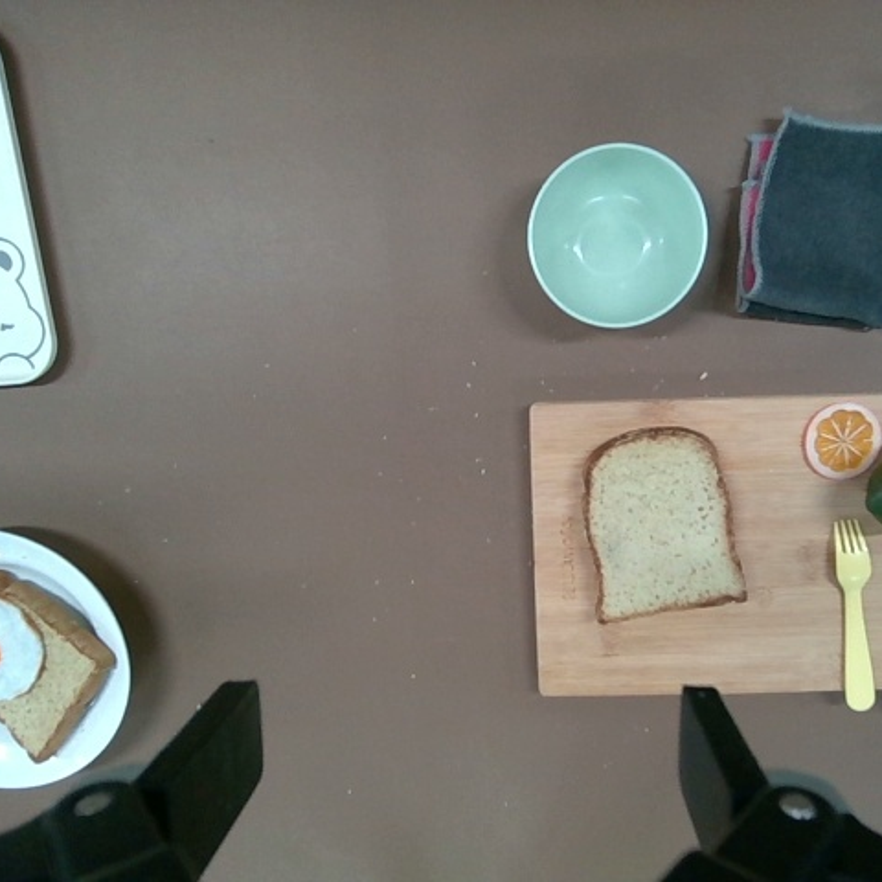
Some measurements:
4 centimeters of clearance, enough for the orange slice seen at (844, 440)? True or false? False.
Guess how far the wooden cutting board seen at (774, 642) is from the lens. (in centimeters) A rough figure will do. 56 centimeters.
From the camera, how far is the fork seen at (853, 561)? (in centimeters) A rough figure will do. 54 centimeters.
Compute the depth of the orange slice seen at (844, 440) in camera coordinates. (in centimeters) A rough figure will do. 53 centimeters.
